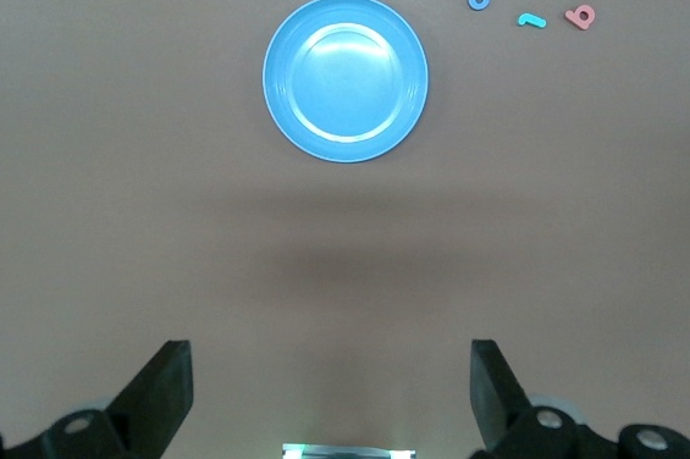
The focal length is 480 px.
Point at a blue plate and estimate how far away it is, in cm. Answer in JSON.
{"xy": [347, 79], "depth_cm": 58.2}
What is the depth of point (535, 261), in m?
0.628
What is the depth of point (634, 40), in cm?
57.3
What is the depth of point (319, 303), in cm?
64.6
